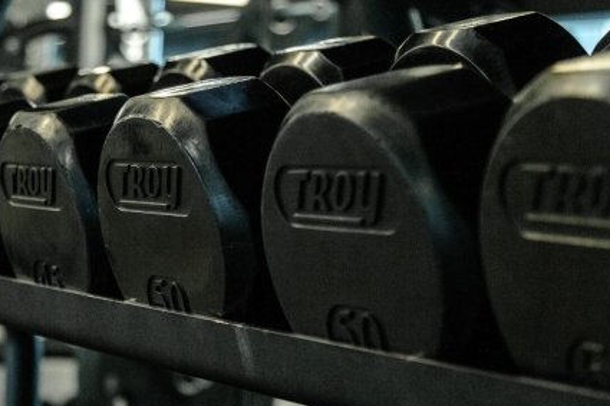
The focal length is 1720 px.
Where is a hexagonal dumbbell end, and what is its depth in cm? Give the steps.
Position in the image: (494, 48)
Edges: (398, 49), (583, 48)
Size in pixels = √((583 - 398)² + (49 - 48)²) = 185 px
Physical size ≈ 13.9 cm
Distance from the camera = focal length × physical size / size in pixels = 1720 × 13.9 / 185 = 129.2 cm
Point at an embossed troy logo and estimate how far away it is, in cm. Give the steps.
Position in the image: (145, 185)
Edges: (108, 181), (181, 191)
Size in pixels = √((181 - 108)² + (191 - 181)²) = 74 px
Physical size ≈ 5.8 cm
Distance from the camera = focal length × physical size / size in pixels = 1720 × 5.8 / 74 = 134.8 cm
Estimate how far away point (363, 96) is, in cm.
116.5
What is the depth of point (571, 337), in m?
1.078
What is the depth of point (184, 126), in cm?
130.7
